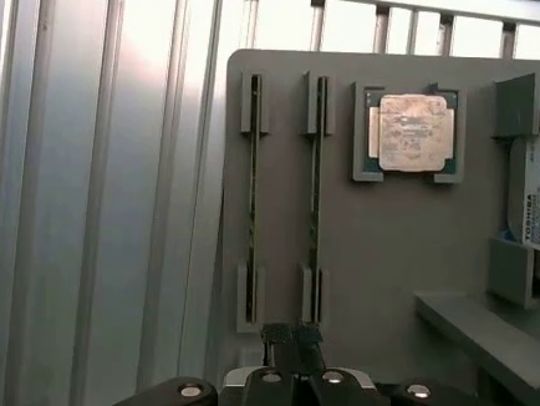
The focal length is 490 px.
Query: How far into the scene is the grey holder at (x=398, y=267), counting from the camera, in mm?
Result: Somewhere near 296 millimetres.
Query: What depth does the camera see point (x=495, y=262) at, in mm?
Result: Roughly 294 millimetres.
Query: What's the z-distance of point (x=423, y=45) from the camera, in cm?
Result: About 29.3 centimetres from the camera.
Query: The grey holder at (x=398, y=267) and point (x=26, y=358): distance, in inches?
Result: Roughly 9.0 inches.
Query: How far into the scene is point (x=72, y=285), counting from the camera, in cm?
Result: Close to 29.3 centimetres.
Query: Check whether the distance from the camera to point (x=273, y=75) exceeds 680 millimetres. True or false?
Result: false
